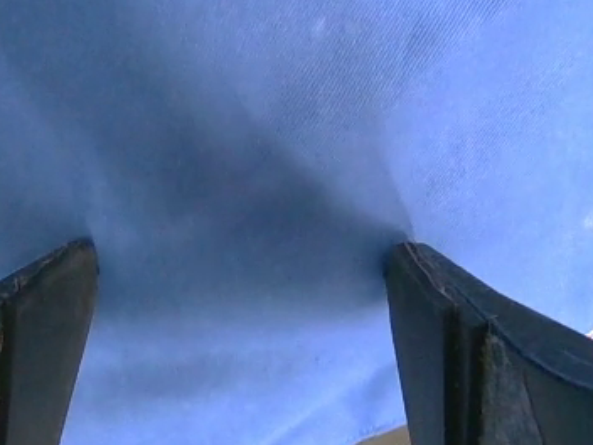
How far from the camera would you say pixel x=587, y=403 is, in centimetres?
6.2 centimetres
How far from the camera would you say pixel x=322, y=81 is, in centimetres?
12.7 centimetres
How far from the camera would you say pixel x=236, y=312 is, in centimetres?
16.2 centimetres
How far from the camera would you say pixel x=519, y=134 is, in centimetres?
14.6 centimetres
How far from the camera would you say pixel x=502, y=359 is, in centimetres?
8.3 centimetres
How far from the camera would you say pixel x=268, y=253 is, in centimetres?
15.1 centimetres
